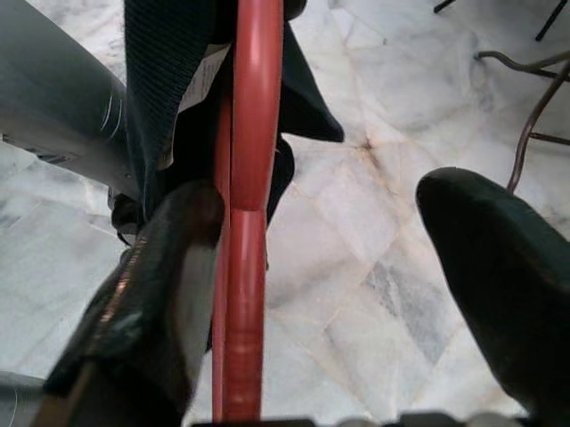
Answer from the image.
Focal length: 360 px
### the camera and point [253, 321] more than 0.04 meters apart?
Yep.

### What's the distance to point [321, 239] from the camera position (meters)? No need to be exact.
It's about 0.89 meters away.

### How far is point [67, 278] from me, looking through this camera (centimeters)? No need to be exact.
About 77 centimeters from the camera.

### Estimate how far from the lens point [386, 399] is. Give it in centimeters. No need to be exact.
About 75 centimeters from the camera.

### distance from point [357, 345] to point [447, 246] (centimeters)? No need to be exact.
Straight line: 77 centimeters.

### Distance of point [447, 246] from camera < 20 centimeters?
Yep.

